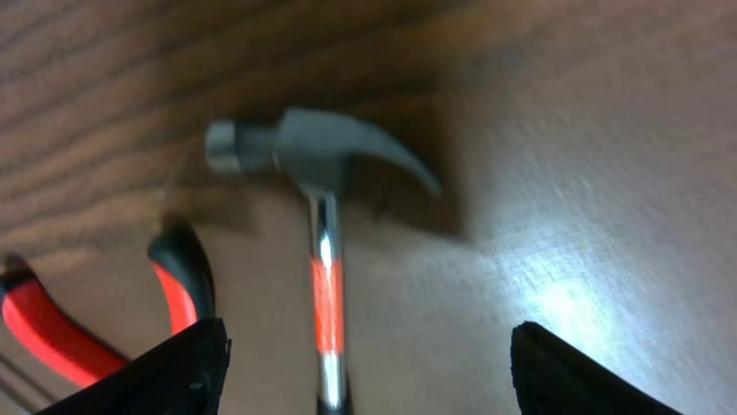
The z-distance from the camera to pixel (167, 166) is 0.121 m.
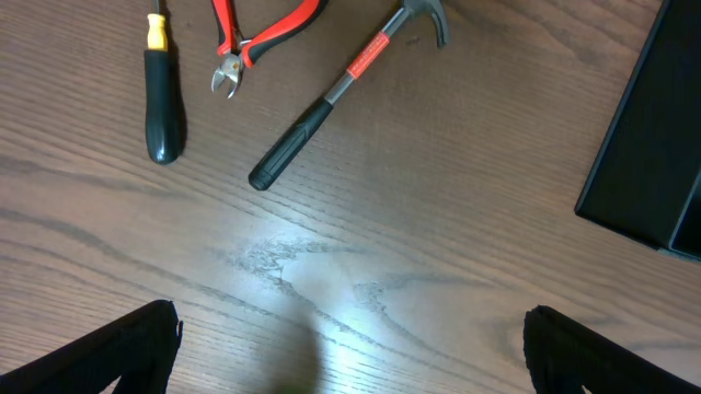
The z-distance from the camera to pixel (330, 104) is 0.252 m.
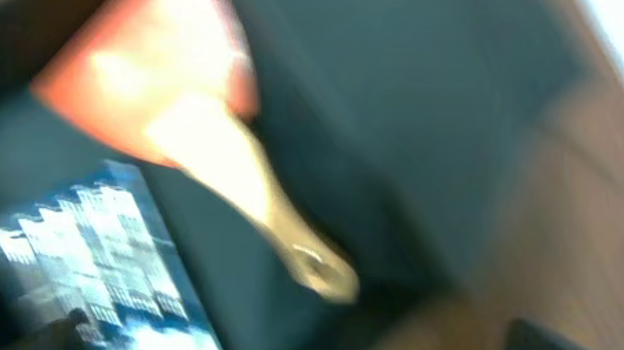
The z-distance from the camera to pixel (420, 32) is 0.308 m.
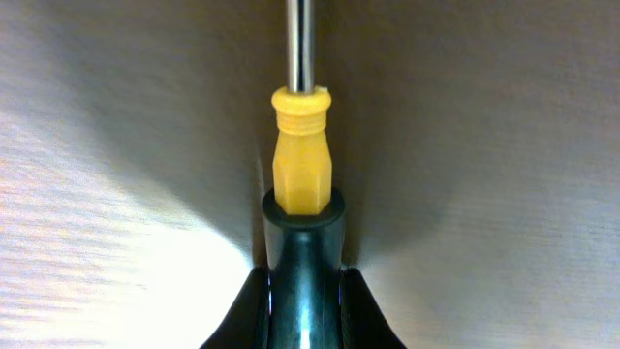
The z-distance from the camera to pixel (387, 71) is 0.061 m.
